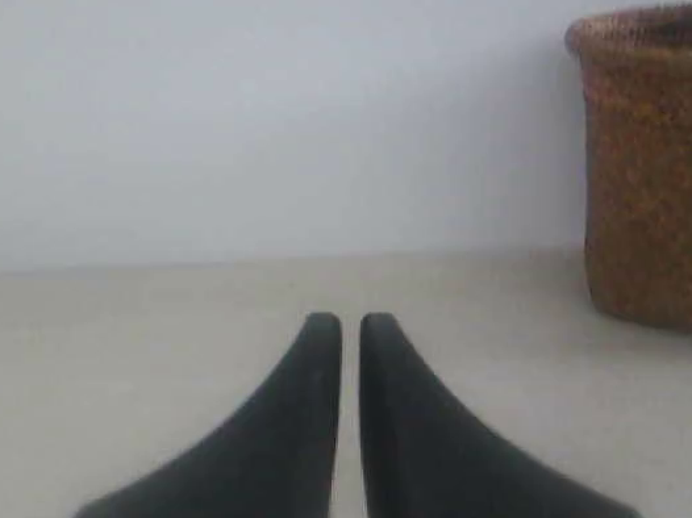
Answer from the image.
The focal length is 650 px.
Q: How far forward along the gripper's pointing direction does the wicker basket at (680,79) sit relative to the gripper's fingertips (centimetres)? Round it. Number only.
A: 32
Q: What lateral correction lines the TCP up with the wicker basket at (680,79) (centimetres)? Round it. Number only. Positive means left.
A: -21
